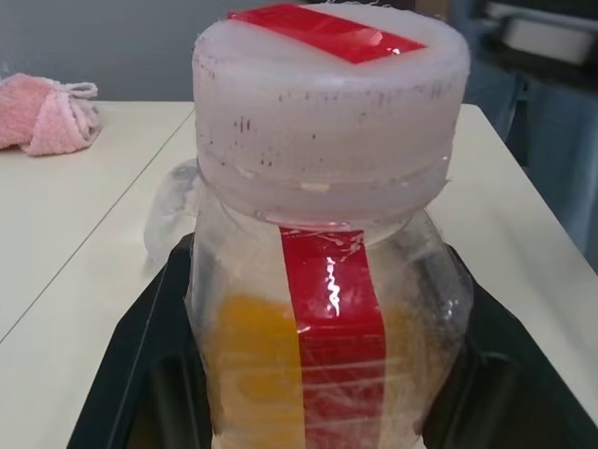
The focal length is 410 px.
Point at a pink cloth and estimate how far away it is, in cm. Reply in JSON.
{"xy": [38, 115], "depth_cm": 47.9}
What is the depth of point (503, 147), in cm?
53.7
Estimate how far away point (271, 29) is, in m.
0.065
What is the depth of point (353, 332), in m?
0.055
